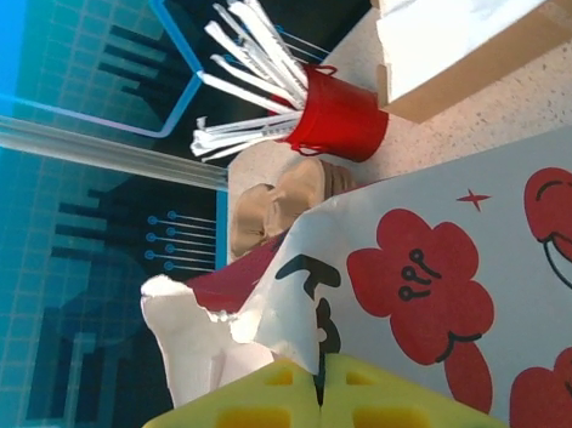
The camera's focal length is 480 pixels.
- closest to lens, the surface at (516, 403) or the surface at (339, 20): the surface at (516, 403)
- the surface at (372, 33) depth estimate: 62.9 centimetres
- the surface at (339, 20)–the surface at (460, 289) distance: 63.6 centimetres
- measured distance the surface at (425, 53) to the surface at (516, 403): 40.6 centimetres
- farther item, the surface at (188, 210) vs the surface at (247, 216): the surface at (188, 210)
